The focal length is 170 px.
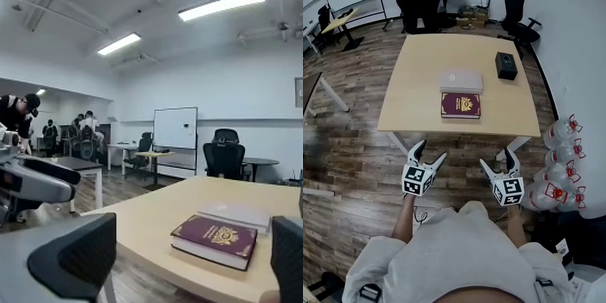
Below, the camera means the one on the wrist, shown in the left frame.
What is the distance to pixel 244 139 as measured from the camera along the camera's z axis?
2.946 meters

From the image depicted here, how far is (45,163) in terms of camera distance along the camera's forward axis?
0.269 meters

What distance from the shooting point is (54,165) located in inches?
10.95

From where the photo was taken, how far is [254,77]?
2612 mm

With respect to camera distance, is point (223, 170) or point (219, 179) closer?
point (219, 179)

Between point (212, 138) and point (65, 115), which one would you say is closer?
point (212, 138)

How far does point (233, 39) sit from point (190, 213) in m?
3.612

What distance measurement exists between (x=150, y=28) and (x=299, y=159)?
12.705 feet

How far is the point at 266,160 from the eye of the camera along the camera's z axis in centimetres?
245.1

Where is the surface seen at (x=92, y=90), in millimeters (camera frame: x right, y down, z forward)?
(-1746, -1684, 4679)

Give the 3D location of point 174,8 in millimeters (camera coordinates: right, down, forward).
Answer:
(286, -2448, 2299)

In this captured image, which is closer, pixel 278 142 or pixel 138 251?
pixel 138 251

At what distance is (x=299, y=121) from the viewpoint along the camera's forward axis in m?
2.207

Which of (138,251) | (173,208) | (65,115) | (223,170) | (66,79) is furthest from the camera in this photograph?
(65,115)

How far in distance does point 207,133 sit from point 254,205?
2.931m

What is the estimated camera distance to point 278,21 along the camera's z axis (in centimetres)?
187.4

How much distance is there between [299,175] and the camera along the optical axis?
226.6 cm

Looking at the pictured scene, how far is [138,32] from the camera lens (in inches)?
124.53

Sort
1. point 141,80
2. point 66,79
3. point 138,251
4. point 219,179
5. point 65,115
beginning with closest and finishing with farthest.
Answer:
point 138,251 → point 219,179 → point 66,79 → point 141,80 → point 65,115

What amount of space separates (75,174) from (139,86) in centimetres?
484.1

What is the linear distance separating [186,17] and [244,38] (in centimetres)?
126.7

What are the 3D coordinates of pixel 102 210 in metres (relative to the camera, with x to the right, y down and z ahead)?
(-0.212, 0.249, 0.712)

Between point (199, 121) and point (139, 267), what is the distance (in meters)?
3.046
